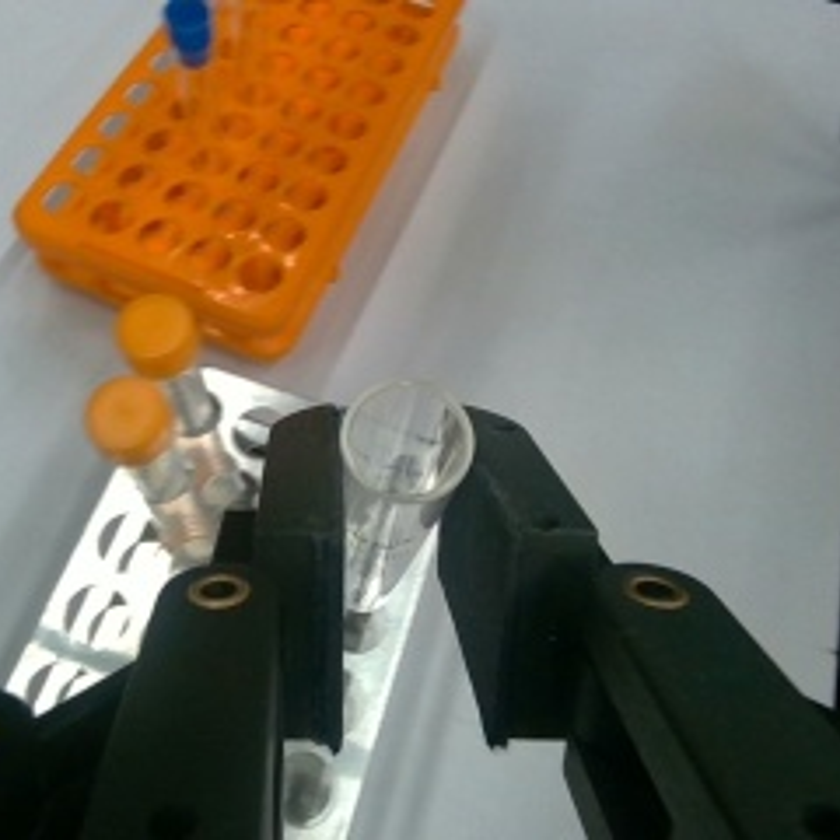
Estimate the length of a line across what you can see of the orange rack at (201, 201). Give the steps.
Actual size ≈ 12.5 cm
Edge pixels: (128, 71), (370, 198)
Apparent size = sqrt((370 - 128)^2 + (198 - 71)^2) = 273 px
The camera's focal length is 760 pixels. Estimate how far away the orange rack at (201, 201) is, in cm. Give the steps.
Distance = focal length * actual size / apparent size = 760 * 12.5 / 273 = 34.8 cm
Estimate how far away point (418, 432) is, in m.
0.10
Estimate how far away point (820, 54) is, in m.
0.44
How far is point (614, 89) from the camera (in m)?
0.42
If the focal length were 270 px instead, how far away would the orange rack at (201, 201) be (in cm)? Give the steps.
Distance = focal length * actual size / apparent size = 270 * 12.5 / 273 = 12.4 cm
